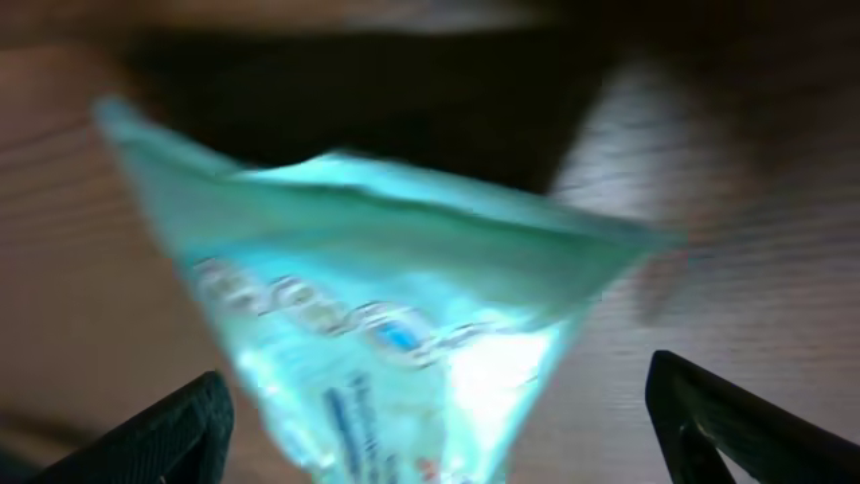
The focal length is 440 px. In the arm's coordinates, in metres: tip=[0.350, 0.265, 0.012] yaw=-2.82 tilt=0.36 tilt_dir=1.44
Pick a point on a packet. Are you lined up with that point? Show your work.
Packet: at (395, 281)
Where the gripper would land: (425, 400)
Error right in the picture ≈ -0.003 m
Error up in the picture ≈ 0.040 m
Picture right, in the arm's axes = (cos(yaw), sin(yaw)) = (cos(-2.82), sin(-2.82)) = (-0.949, -0.316)
Picture up, in the arm's axes = (-sin(yaw), cos(yaw)) = (0.316, -0.949)
Move = error right × picture right + error up × picture up = -0.003 × (-0.949, -0.316) + 0.040 × (0.316, -0.949) = (0.015, -0.037) m
New position = tip + move = (0.350, 0.265) + (0.015, -0.037) = (0.365, 0.228) m
Distance to move = √(0.015² + (-0.037)²) = 0.040 m
Lined up (within 0.02 m)? 0.040 ≥ 0.02, so no
